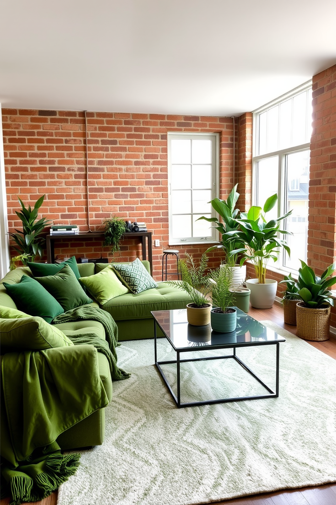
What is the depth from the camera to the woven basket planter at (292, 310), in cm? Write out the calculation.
Edge pixels: (291, 299), (291, 325)
Real size across the view ≈ 27.1 cm
Size in pixels = 325 - 299 = 26 px
Focal length ≈ 400 px
Distance from the camera = focal length · real size / size in pixels = 400 · 27.1 / 26 = 416.9 cm
